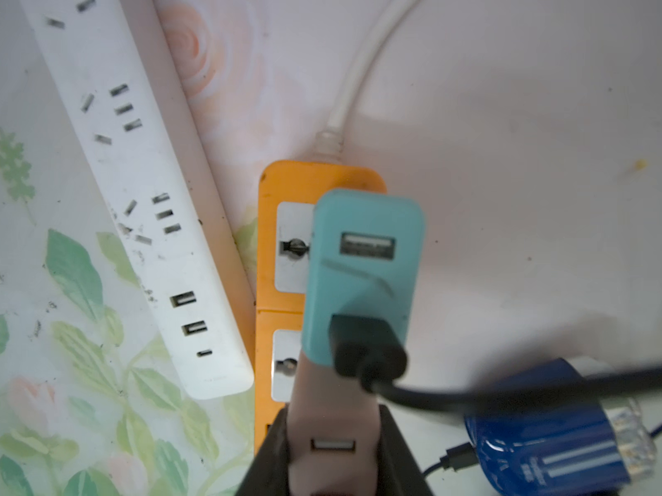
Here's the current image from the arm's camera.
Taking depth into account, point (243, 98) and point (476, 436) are 19 centimetres apart.
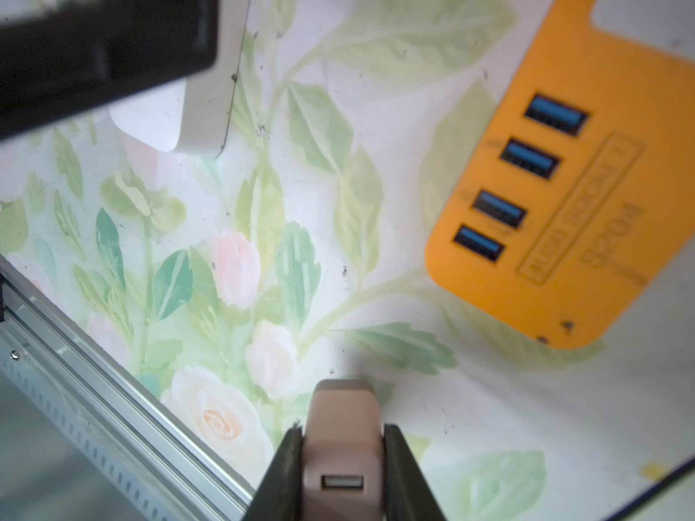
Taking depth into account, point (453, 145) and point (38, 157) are 26 centimetres apart.
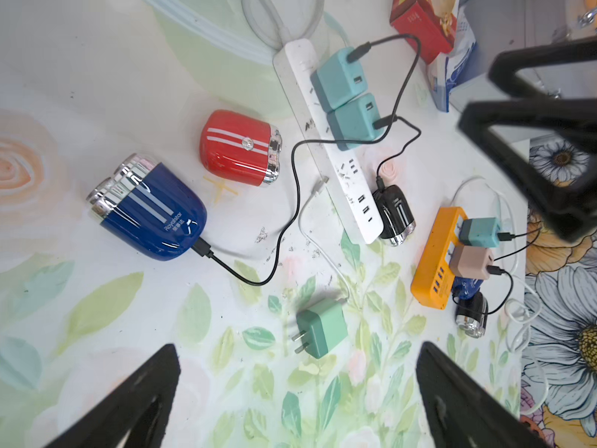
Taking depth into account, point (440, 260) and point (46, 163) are 45 centimetres apart.
